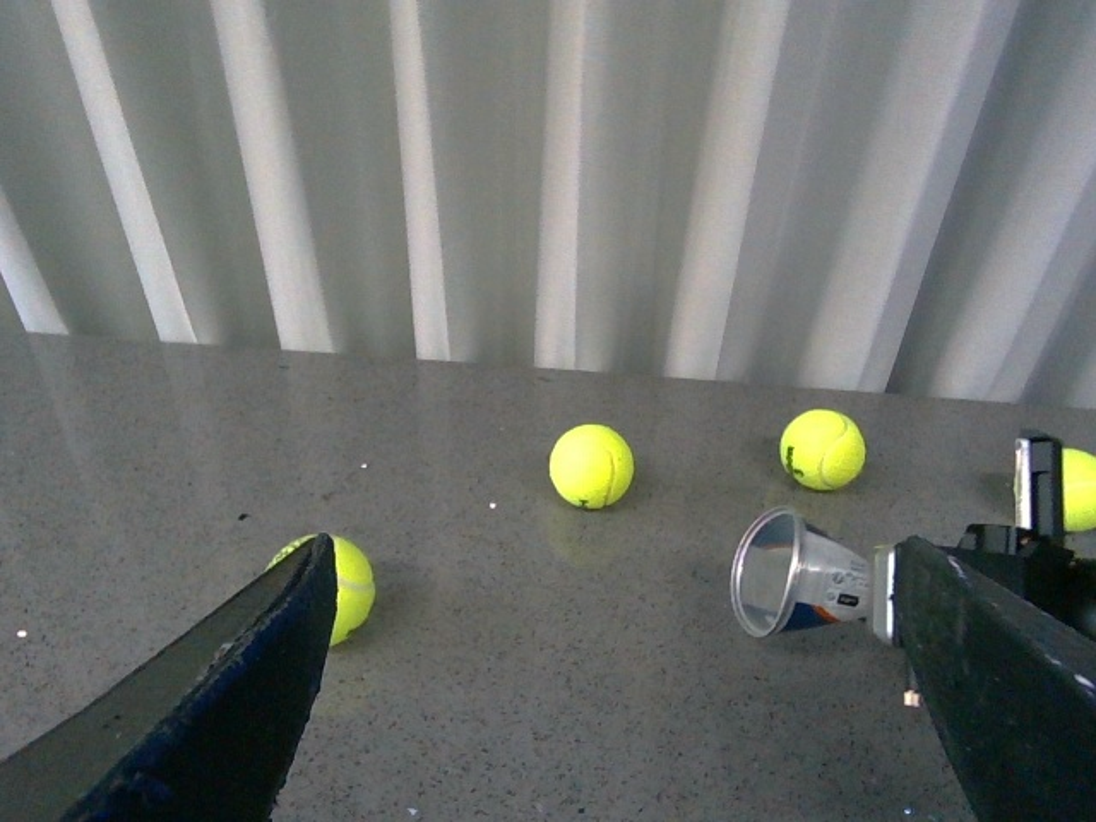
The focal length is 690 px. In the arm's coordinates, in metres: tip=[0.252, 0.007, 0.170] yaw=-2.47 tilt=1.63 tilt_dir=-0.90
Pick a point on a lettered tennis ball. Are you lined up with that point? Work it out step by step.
Lettered tennis ball: pixel (591, 466)
Going straight down, the gripper lands: below the image
Offset right in the image ≈ 0.033 m
Offset up in the image ≈ 0.376 m
Image right, in the arm's axes = (cos(yaw), sin(yaw)) = (cos(-2.47), sin(-2.47)) = (-0.783, -0.622)
Image up, in the arm's axes = (-sin(yaw), cos(yaw)) = (0.622, -0.783)
Move = offset right × image right + offset up × image up = 0.033 × (-0.783, -0.622) + 0.376 × (0.622, -0.783) = (0.208, -0.315) m
Goal = tip + move = (0.252, 0.007) + (0.208, -0.315) = (0.460, -0.308) m
Length of the move = √(0.208² + (-0.315)²) = 0.377 m
Lined up (within 0.02 m)? 0.377 ≥ 0.02, so no
